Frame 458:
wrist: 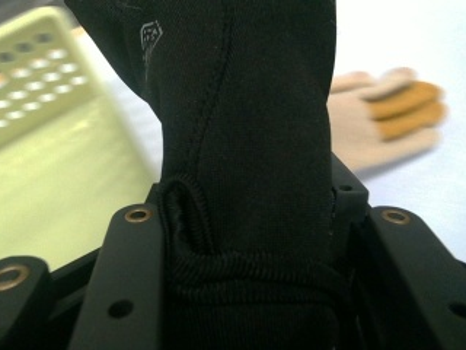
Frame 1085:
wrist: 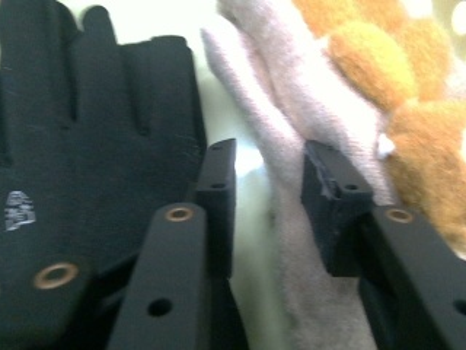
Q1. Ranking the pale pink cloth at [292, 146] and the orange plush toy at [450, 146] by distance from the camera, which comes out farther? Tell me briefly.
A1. The pale pink cloth lies farther out.

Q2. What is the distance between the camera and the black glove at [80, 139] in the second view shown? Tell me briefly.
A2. Roughly 114 mm from the viewpoint.

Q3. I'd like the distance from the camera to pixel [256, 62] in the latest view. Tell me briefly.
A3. About 98 mm from the camera.

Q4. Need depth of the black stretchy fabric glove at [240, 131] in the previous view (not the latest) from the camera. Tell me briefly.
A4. 73 mm from the camera.

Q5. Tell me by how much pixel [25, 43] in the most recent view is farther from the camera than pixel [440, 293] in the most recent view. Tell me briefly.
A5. 81 mm, approximately.

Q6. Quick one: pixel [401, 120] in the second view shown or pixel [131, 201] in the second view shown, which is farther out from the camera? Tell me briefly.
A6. Pixel [131, 201] in the second view shown lies farther out.

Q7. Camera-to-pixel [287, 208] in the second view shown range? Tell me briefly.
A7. 96 mm, roughly.

